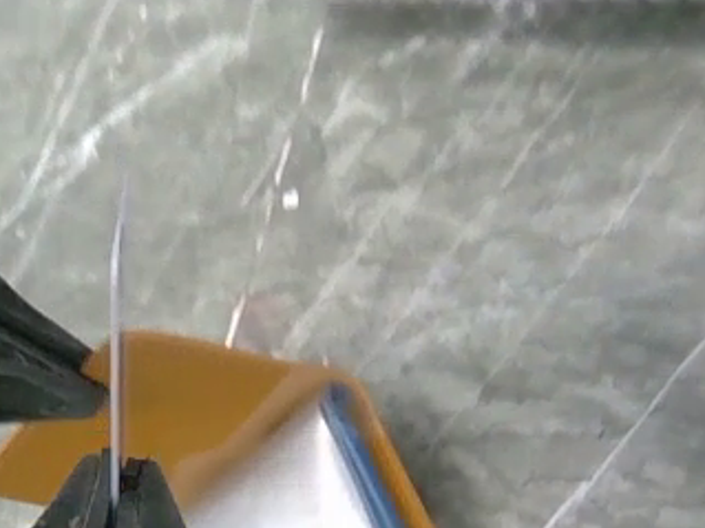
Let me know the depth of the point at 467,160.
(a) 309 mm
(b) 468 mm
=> a
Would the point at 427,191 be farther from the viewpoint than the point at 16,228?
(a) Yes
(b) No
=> b
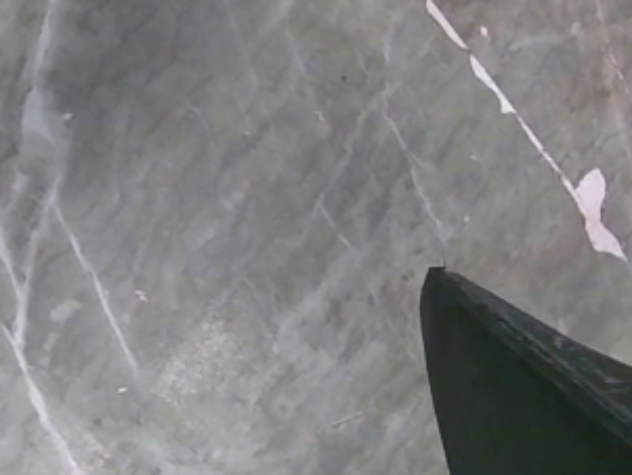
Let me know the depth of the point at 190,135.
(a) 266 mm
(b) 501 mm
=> a
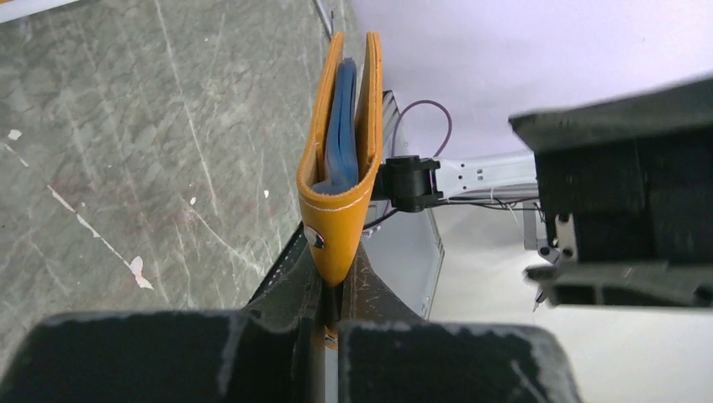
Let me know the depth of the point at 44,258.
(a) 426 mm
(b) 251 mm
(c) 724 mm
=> b
